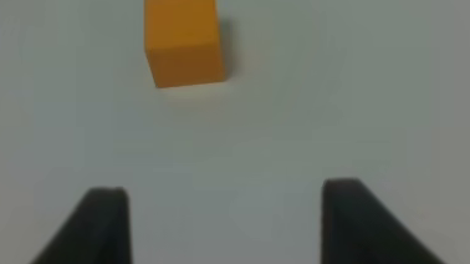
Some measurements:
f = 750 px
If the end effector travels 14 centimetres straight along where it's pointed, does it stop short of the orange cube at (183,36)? Yes
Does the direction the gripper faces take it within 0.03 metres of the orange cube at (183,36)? No
